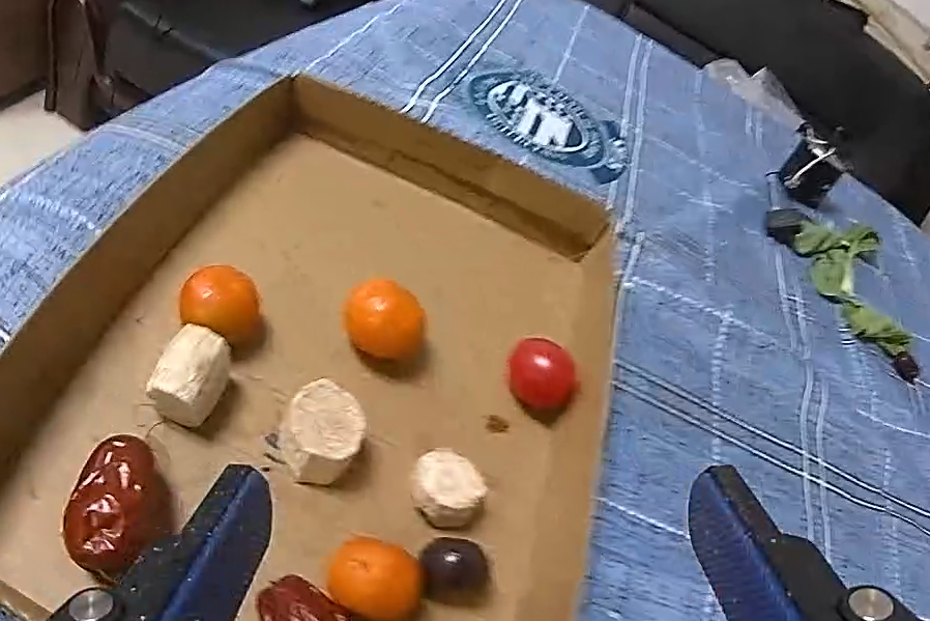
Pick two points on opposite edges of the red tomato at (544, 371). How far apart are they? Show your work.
True size ≈ 3.3 cm
Endpoints: (521, 408), (562, 346)
Size in the image = √((562 - 521)² + (408 - 346)²) = 74 px
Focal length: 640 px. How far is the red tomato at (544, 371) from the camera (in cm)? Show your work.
Distance = focal length · true size / size in the image = 640 · 3.3 / 74 = 28.5 cm
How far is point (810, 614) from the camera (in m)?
0.07
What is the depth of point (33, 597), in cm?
15.2
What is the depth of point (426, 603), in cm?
20.9
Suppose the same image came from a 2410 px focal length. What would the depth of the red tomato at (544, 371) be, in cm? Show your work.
Distance = focal length · true size / size in the image = 2410 · 3.3 / 74 = 107.5 cm
